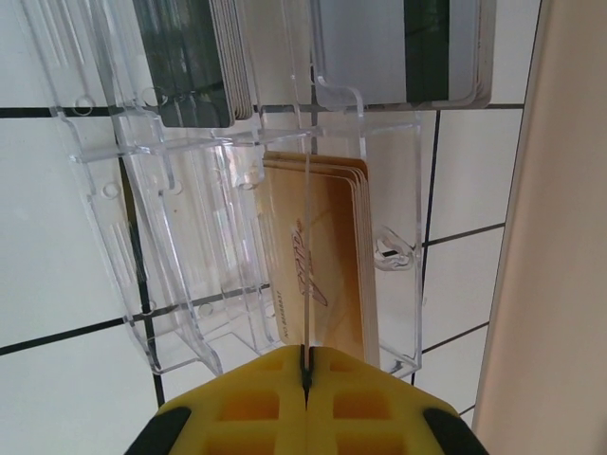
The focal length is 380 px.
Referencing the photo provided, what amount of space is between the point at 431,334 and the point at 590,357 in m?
0.143

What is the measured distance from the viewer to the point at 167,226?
0.604ft

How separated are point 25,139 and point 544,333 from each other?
421 mm

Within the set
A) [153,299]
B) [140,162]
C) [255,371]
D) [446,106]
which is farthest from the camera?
[153,299]

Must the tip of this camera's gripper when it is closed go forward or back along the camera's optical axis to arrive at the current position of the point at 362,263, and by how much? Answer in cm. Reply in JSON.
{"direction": "forward", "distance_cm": 2.5}

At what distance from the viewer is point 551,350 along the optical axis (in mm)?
351

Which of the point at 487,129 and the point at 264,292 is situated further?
the point at 487,129

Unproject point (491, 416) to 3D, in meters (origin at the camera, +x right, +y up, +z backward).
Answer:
(0.209, -0.206, -0.409)

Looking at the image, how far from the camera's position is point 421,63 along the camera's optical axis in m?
0.104

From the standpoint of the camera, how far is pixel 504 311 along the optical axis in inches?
14.60

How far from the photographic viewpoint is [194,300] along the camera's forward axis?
20.3 cm

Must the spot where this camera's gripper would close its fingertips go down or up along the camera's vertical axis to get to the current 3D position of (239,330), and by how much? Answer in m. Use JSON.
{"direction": "down", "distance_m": 0.026}

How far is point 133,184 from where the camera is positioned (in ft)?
0.564

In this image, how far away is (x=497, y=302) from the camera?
0.362 m

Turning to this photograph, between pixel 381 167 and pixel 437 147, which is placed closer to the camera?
pixel 381 167

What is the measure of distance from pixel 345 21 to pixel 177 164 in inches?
4.09

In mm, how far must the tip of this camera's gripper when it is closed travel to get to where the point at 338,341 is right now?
46

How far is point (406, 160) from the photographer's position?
253 millimetres

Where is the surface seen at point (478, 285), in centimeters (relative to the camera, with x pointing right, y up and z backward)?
(15.9, -5.0, -33.6)

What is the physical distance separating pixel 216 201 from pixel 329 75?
0.095 metres

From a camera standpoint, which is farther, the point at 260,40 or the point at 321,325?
the point at 260,40

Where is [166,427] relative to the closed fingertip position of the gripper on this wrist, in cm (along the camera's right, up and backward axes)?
(-2.3, 0.3, 3.5)

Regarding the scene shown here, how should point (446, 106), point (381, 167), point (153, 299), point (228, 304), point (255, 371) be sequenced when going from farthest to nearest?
point (381, 167) → point (228, 304) → point (153, 299) → point (446, 106) → point (255, 371)

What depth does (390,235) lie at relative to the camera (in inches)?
10.36

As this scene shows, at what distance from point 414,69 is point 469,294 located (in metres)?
0.274

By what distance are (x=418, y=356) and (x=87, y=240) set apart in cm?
26.8

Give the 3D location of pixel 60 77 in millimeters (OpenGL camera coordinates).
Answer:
(-96, 61, -148)
